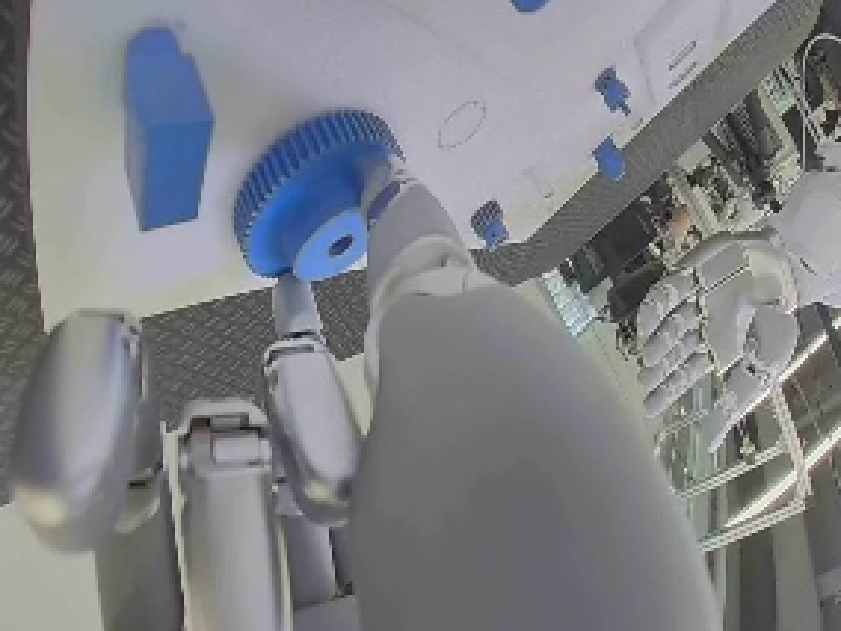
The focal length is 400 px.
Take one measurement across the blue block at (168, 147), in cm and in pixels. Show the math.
Real size ~ 3.0 cm
Endpoints: (168, 28), (168, 226)
Size in the image = 226 - 28 = 198 px
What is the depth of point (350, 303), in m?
0.287
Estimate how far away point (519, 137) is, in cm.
19.3
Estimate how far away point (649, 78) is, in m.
0.201
